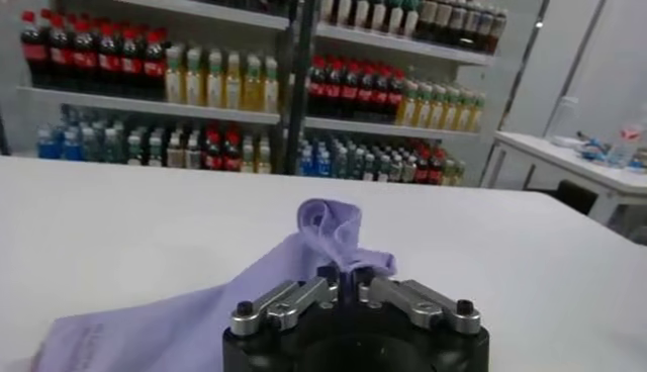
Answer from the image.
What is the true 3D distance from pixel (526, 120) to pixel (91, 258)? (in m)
2.70

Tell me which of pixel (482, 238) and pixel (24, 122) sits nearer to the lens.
pixel (482, 238)

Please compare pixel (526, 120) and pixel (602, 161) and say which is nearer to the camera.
pixel (602, 161)

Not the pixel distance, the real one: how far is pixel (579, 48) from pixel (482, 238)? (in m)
2.44

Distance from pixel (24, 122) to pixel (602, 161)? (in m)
2.12

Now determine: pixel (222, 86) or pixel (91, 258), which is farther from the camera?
pixel (222, 86)

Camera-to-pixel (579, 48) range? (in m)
2.21

